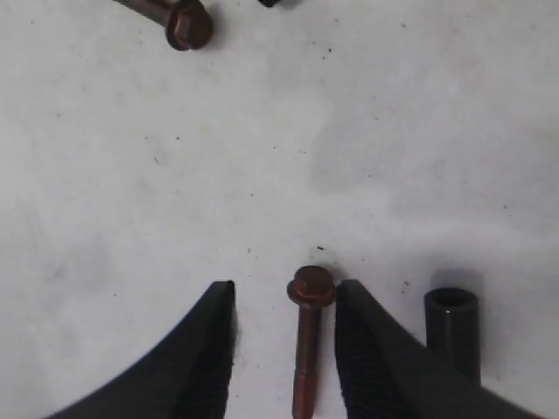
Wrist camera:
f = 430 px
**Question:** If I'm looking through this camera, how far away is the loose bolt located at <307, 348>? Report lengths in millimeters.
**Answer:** Roughly 180 mm.

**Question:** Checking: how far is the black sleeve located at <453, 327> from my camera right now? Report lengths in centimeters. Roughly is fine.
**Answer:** Roughly 15 cm.

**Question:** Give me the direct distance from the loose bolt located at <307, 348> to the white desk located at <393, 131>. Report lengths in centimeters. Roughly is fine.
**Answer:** Roughly 10 cm.

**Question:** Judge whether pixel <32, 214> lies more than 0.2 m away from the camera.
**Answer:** Yes.

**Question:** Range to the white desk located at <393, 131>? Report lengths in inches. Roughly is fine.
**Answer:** Roughly 6 in.

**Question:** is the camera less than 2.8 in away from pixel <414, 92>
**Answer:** No.

